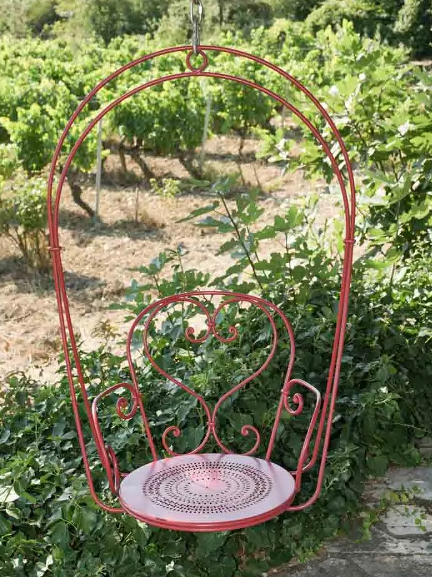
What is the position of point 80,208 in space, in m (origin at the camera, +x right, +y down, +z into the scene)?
(-1.39, -0.82, 8.44)

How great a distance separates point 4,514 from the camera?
2.40 m

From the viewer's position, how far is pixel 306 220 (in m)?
3.71

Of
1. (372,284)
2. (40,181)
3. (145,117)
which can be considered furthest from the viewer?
(145,117)

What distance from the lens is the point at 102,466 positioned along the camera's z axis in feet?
8.65

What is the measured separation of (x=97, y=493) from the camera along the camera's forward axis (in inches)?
99.2

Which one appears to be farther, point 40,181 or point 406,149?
point 40,181

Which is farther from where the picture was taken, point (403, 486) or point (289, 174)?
point (289, 174)

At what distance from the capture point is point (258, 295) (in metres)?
3.38

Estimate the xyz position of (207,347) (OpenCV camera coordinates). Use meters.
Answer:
(-0.03, 0.23, 3.16)

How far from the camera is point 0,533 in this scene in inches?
90.8

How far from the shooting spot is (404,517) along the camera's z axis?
2761 mm

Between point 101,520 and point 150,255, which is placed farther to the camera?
point 150,255

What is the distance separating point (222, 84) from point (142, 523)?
8636 mm

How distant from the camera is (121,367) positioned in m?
3.66

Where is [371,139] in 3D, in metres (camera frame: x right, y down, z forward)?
(0.78, -0.75, 4.12)

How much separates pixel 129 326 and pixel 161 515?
342 cm

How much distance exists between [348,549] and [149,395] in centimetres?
86

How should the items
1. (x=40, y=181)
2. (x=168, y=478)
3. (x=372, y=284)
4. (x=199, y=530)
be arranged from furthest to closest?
(x=40, y=181) > (x=372, y=284) > (x=168, y=478) > (x=199, y=530)

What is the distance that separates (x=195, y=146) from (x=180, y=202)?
1.32 m

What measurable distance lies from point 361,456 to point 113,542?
96 cm

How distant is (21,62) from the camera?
13407 millimetres

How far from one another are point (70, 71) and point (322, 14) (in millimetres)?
11746
